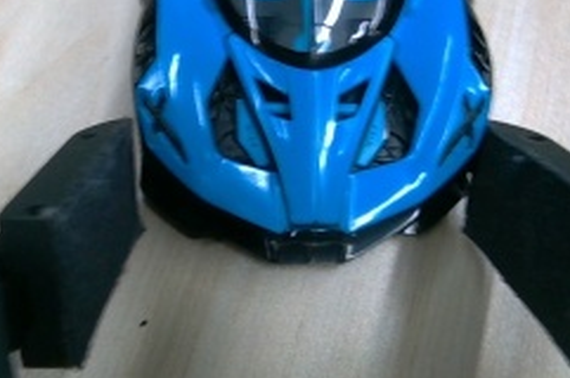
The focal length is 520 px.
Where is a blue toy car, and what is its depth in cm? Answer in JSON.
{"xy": [311, 67], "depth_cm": 9.6}
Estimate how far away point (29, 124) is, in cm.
11.5
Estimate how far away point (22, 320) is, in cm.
6.4
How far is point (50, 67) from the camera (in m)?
0.121
